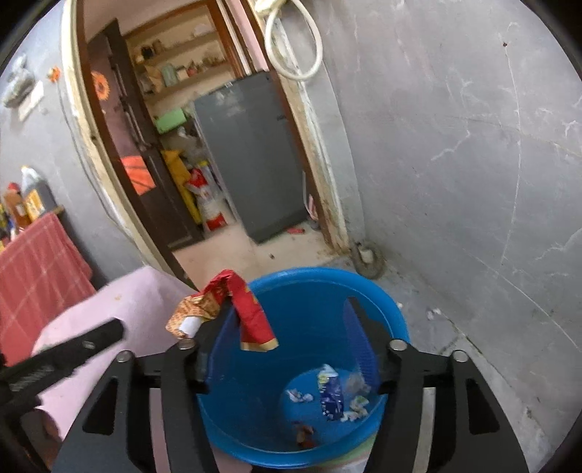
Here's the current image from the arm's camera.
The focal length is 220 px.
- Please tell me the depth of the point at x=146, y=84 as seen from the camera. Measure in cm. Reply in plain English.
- The estimated depth of the point at x=146, y=84 from the camera is 121.8 cm.
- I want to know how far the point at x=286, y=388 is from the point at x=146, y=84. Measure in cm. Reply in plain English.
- The direct distance between the point at x=286, y=388 and the point at x=146, y=84 works out to 216.9 cm.
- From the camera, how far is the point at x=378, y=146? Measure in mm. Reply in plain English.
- The distance between the lens and the point at x=378, y=146 is 574 mm.
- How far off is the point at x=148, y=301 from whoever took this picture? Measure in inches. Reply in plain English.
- Measured from the camera, the point at x=148, y=301 is 10.4 in away.
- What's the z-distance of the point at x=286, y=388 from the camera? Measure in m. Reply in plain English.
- In this image, the depth of the point at x=286, y=388 is roughly 0.408 m.
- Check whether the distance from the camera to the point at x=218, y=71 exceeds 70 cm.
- Yes
